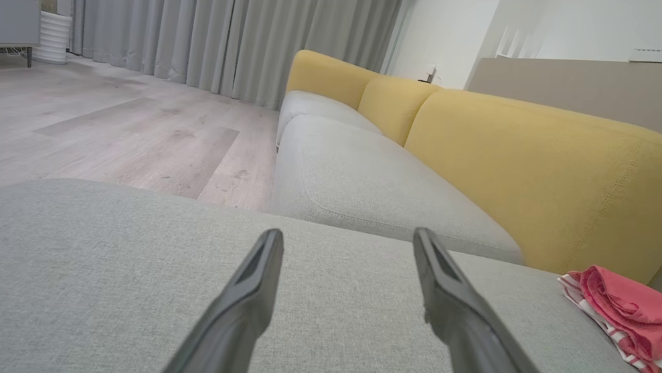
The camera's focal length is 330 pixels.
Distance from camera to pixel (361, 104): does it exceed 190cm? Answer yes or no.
yes

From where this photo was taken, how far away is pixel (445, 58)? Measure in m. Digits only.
2.183

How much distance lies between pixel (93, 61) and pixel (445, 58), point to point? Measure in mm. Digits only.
3096

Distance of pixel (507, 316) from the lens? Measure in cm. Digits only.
33.3

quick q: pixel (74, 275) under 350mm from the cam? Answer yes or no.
yes

